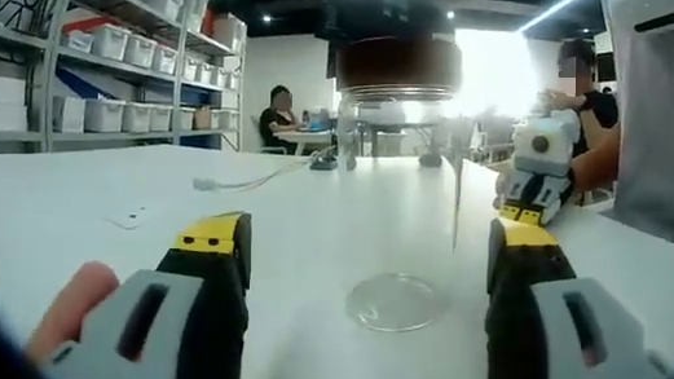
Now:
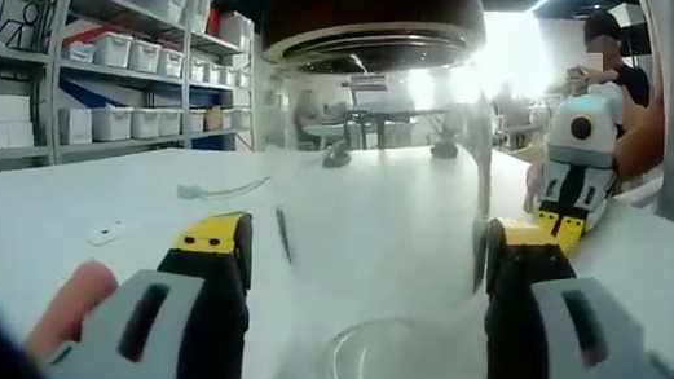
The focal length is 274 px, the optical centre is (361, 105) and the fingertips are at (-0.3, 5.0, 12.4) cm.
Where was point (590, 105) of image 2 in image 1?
[549, 126]
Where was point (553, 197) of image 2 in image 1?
[515, 196]
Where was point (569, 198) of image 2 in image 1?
[529, 197]
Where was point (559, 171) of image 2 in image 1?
[523, 177]
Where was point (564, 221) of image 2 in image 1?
[523, 213]
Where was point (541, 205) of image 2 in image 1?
[506, 201]
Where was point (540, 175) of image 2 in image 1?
[507, 180]
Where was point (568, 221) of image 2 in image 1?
[526, 213]
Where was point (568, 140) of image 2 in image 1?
[530, 153]
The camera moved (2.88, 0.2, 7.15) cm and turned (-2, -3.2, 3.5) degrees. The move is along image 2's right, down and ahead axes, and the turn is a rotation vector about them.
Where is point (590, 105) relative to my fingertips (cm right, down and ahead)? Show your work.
Match in image 1: (549, 126)
Lens distortion: too large to triangulate
Depth ≈ 19.5 cm
Right of the camera ≈ 22.2 cm
Down from the camera ≈ 0.0 cm
From the fingertips = (right, down, depth) − fingertips = (22.2, 0.0, 19.5) − (-0.3, 5.0, 12.4) = (22.5, -5.0, 7.1) cm
Is that point where the fingertips would close? no
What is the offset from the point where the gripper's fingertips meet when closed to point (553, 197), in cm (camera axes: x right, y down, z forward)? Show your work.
Match in image 1: (515, 196)
Lens distortion: too large to triangulate
Depth ≈ 19.7 cm
Right of the camera ≈ 17.8 cm
Down from the camera ≈ 8.5 cm
From the fingertips = (right, down, depth) − fingertips = (17.8, 8.5, 19.7) − (-0.3, 5.0, 12.4) = (18.1, 3.5, 7.3) cm
Is that point where the fingertips would close? no
